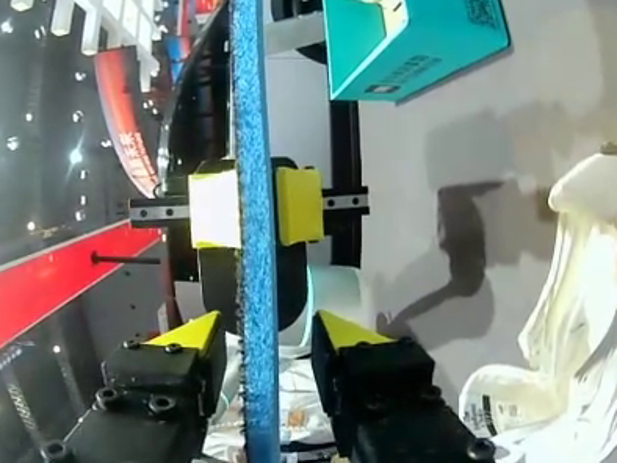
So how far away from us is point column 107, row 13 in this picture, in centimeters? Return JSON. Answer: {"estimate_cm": 506.8}
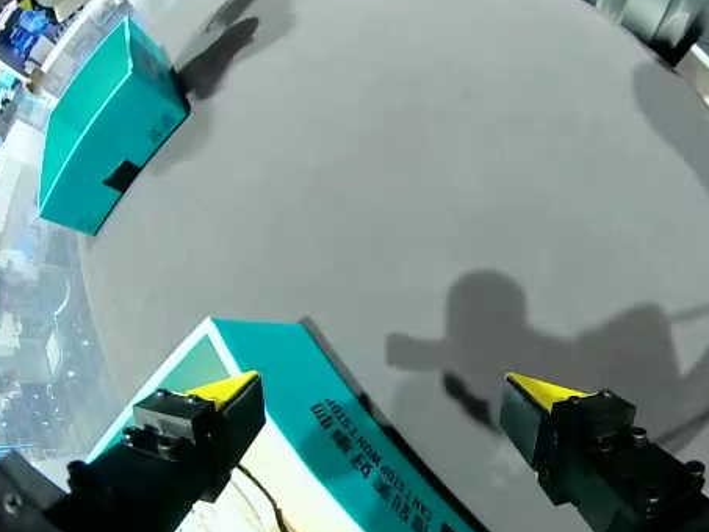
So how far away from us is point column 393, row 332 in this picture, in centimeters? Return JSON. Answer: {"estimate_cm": 30.5}
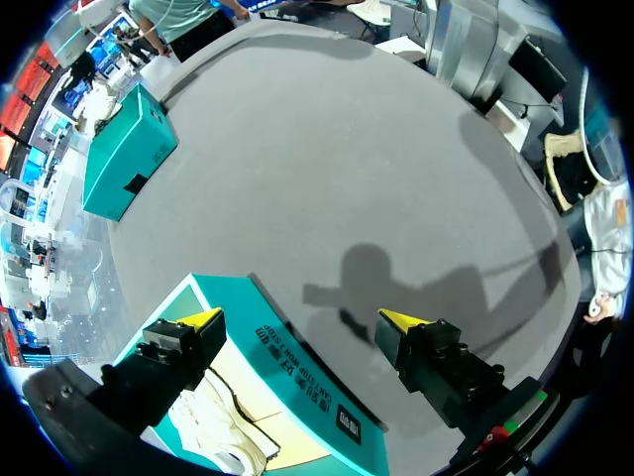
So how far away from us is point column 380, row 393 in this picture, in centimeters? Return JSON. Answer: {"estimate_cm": 25.2}
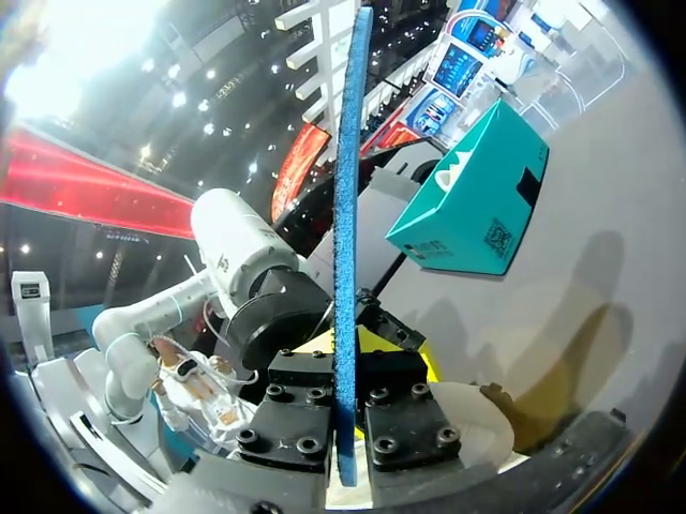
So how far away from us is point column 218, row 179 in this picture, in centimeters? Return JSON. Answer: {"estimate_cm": 552.4}
